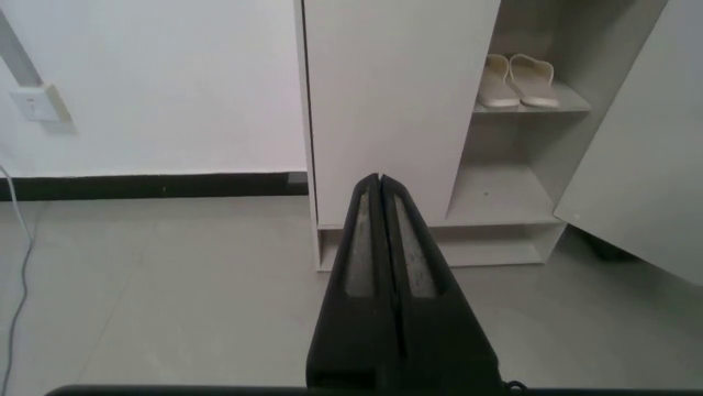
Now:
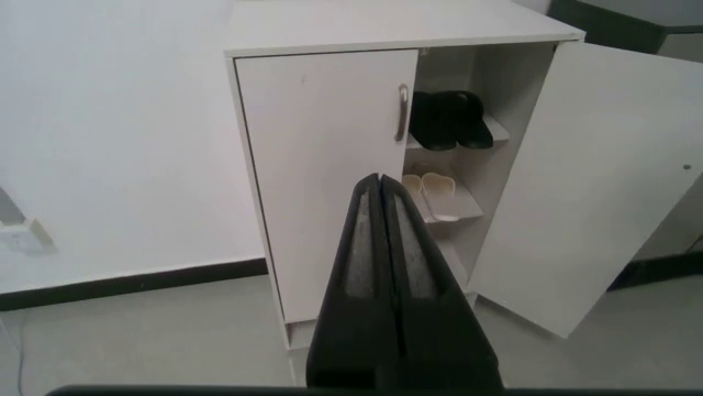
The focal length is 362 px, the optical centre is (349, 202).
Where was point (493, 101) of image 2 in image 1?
out of view
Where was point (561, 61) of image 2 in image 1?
out of view
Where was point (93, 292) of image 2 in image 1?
[112, 190]
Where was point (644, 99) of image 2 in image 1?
out of view
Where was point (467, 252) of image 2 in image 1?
[559, 171]
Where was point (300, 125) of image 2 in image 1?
out of view
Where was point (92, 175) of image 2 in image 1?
[114, 27]
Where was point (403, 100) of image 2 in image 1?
out of view
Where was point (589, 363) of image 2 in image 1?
out of view
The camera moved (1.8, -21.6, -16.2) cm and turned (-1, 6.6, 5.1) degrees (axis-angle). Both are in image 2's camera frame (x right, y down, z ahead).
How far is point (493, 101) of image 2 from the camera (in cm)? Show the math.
In image 1: out of view, so can't triangulate
Estimated depth ~ 67.2 cm
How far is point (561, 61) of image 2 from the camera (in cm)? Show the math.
In image 1: out of view, so can't triangulate
Estimated depth ~ 48.6 cm
